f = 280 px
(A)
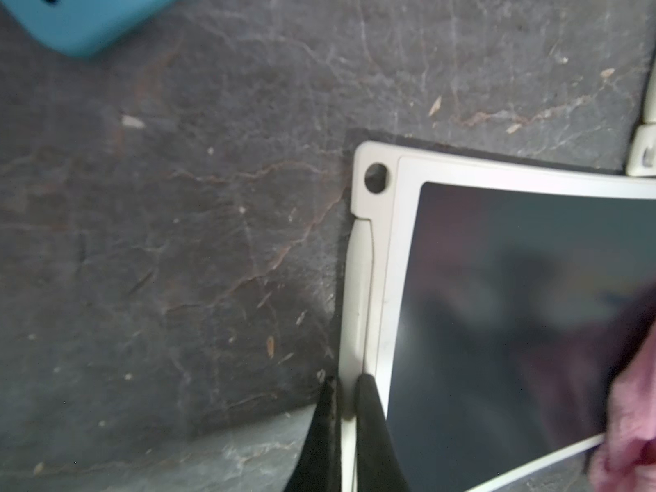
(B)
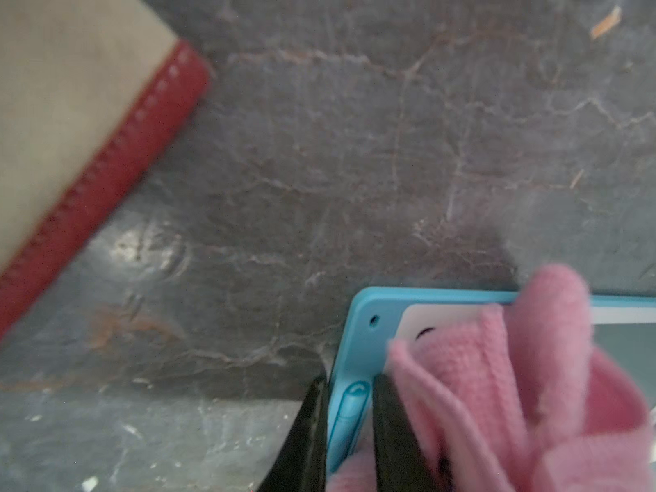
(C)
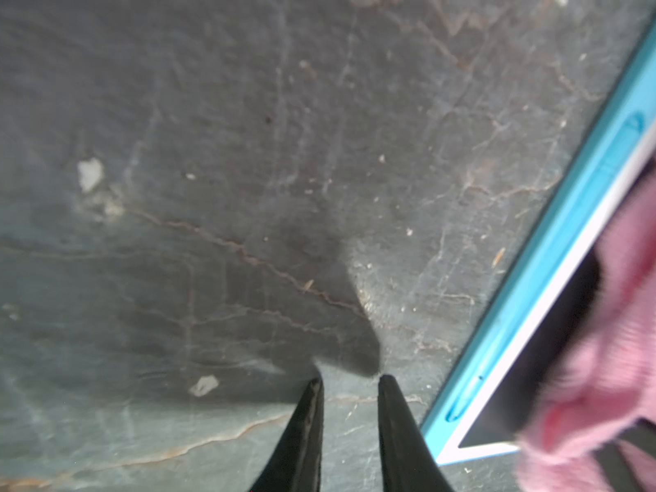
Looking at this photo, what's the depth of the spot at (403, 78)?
59 mm.

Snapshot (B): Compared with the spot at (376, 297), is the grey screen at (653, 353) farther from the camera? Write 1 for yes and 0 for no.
1

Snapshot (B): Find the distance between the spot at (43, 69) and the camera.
44 mm.

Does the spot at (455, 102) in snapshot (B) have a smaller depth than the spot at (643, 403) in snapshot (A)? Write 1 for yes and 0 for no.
1

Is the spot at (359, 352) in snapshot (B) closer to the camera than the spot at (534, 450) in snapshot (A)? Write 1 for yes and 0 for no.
1

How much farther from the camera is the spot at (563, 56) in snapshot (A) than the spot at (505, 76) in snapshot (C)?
20 mm.

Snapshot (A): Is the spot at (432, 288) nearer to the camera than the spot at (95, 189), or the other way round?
The spot at (95, 189).

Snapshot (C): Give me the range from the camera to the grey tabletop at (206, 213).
62 mm.

